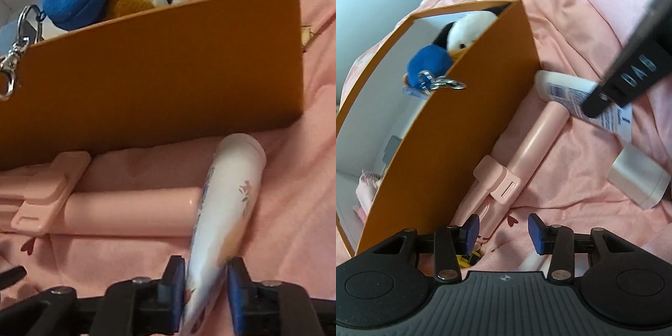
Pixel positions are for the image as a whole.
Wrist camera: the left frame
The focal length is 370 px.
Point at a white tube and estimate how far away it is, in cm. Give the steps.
Location: (226, 213)
Edges: (191, 237), (237, 250)
Apparent span = sqrt((237 - 191)**2 + (250 - 237)**2) = 48 px
Physical span ~ 2.0 cm
Distance = focal length * physical span / apparent span = 370 * 2.0 / 48 = 15.4 cm
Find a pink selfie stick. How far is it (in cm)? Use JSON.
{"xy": [115, 209], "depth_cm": 21.4}
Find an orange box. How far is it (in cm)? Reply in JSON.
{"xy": [165, 93], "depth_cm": 19.4}
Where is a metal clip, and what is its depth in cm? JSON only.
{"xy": [10, 68], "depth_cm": 13.9}
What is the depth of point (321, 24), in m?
0.245
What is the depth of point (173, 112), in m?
0.211
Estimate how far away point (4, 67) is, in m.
0.137
